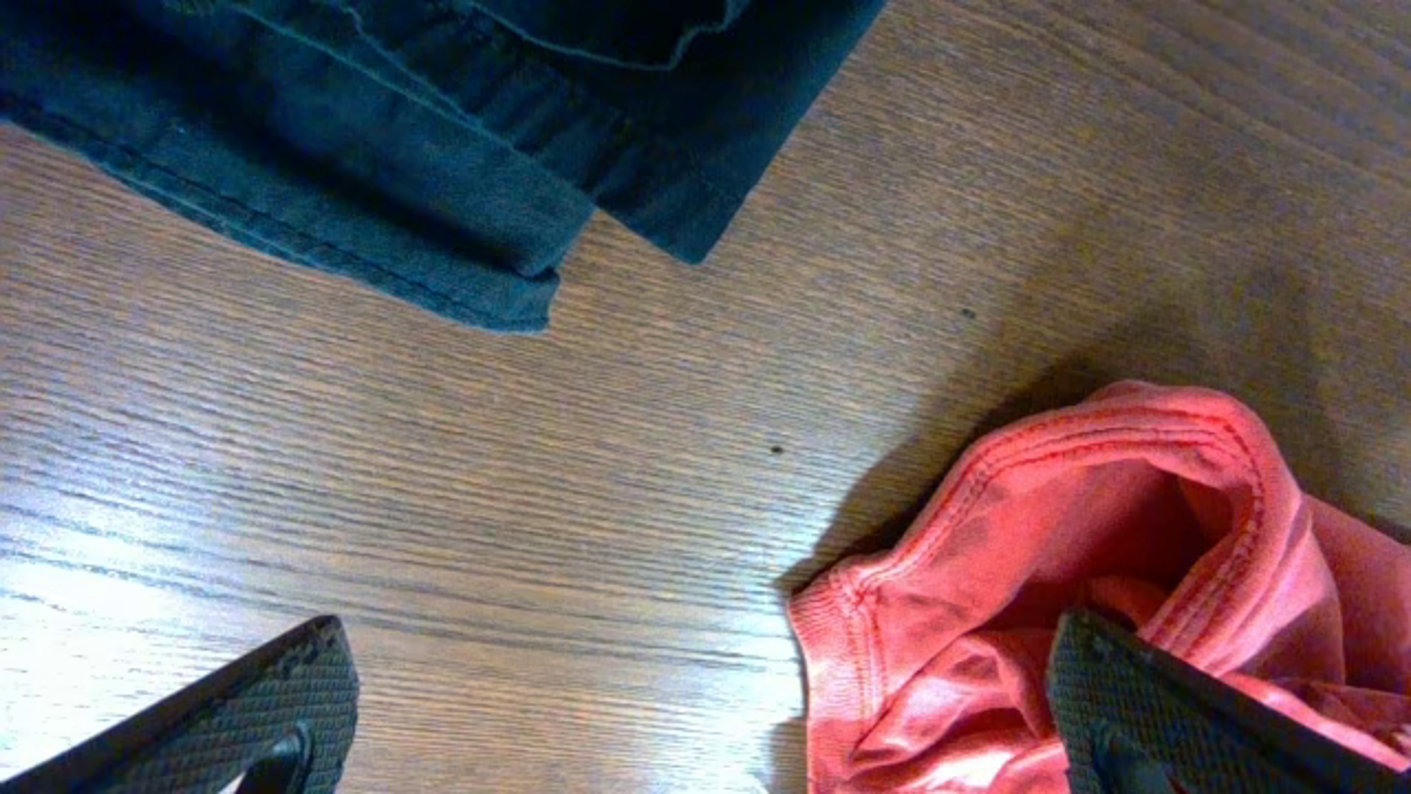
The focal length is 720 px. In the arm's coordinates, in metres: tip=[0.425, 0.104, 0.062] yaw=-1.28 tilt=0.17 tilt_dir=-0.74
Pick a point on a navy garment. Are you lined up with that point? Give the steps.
Navy garment: at (400, 140)
Where the gripper would land: (658, 435)
Gap right in the picture ≈ -0.038 m
Gap up in the picture ≈ 0.064 m
Picture right, in the arm's axes = (cos(yaw), sin(yaw)) = (cos(-1.28), sin(-1.28)) = (0.287, -0.958)
Picture up, in the arm's axes = (-sin(yaw), cos(yaw)) = (0.958, 0.287)
Move = gap right · picture right + gap up · picture up = -0.038 · (0.287, -0.958) + 0.064 · (0.958, 0.287) = (0.050, 0.055) m
New position = tip + move = (0.425, 0.104) + (0.050, 0.055) = (0.475, 0.159) m
Distance to move = √(0.050² + 0.055²) = 0.074 m
Lined up (within 0.02 m)? 0.074 ≥ 0.02, so no
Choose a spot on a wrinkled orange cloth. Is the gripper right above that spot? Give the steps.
Wrinkled orange cloth: at (1125, 508)
Where the gripper would land: (658, 435)
Gap right in the picture ≈ 0.114 m
Gap up in the picture ≈ -0.021 m
Picture right, in the arm's axes = (cos(yaw), sin(yaw)) = (cos(-1.28), sin(-1.28)) = (0.287, -0.958)
Picture up, in the arm's axes = (-sin(yaw), cos(yaw)) = (0.958, 0.287)
Move = gap right · picture right + gap up · picture up = 0.114 · (0.287, -0.958) + (-0.021) · (0.958, 0.287) = (0.013, -0.115) m
New position = tip + move = (0.425, 0.104) + (0.013, -0.115) = (0.438, -0.011) m
Distance to move = √(0.013² + (-0.115)²) = 0.116 m
Lined up (within 0.02 m)? 0.116 ≥ 0.02, so no
